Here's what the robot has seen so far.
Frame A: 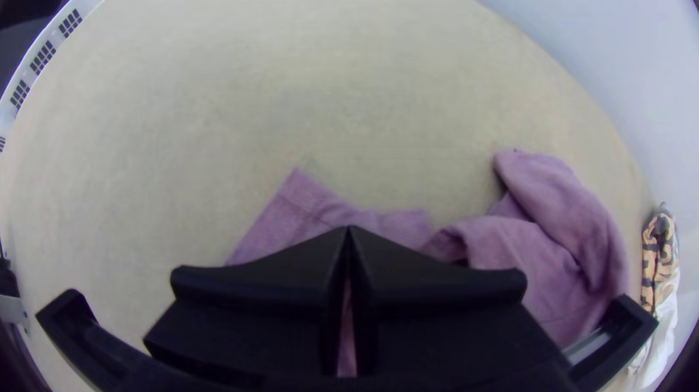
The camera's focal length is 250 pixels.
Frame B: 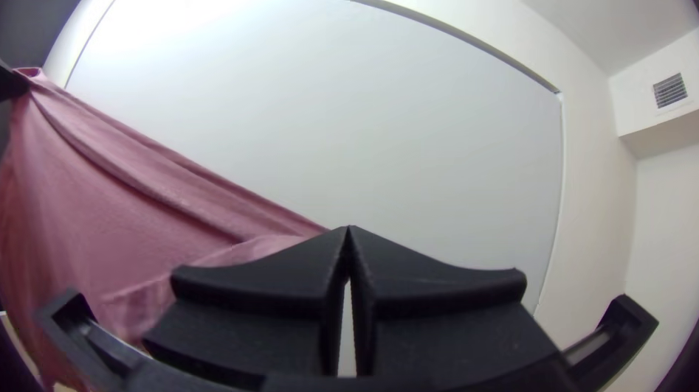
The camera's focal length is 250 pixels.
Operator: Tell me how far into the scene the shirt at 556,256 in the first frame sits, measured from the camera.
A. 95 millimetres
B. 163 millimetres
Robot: A
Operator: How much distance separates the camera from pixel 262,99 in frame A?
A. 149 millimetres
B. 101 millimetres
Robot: A
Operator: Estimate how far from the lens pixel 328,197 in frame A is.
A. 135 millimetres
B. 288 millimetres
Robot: A
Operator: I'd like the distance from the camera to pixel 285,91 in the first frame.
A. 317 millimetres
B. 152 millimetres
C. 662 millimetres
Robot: B
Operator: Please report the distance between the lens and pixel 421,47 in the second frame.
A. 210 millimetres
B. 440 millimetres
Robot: B
